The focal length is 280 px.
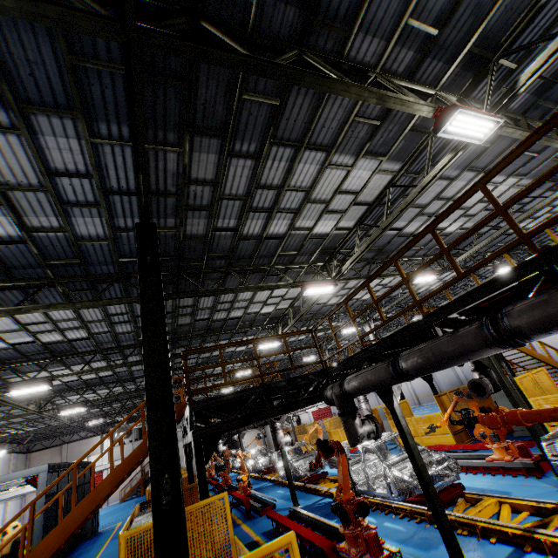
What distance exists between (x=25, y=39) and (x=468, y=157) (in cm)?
1154

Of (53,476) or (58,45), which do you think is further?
(53,476)

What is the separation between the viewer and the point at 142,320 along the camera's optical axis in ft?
17.5

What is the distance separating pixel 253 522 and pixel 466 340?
477 inches

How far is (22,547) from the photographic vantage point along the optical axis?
717cm

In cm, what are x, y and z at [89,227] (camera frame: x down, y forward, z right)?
(-140, 766, -521)

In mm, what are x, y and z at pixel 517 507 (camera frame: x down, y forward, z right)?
(5133, 6258, 5348)

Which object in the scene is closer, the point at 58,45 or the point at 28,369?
the point at 58,45

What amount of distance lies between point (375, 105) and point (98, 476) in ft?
155

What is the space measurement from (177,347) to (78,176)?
14.0 meters

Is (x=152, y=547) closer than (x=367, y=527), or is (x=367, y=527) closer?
(x=152, y=547)

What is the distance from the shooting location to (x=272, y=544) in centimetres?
267

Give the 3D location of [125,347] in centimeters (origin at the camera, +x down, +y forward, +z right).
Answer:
(380, 1550, -850)

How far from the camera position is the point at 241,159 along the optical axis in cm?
709

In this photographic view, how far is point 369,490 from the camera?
344 inches

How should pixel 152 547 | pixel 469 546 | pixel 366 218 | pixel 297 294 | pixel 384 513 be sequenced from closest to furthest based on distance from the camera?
pixel 152 547 → pixel 469 546 → pixel 384 513 → pixel 366 218 → pixel 297 294

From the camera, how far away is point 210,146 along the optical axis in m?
6.52

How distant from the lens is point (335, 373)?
26.5ft

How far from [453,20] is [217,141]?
5.40 metres

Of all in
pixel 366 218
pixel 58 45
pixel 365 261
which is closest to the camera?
pixel 58 45

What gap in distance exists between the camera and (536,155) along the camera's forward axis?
1034cm

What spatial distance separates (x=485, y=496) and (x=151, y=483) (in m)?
7.99

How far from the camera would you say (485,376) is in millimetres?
8273
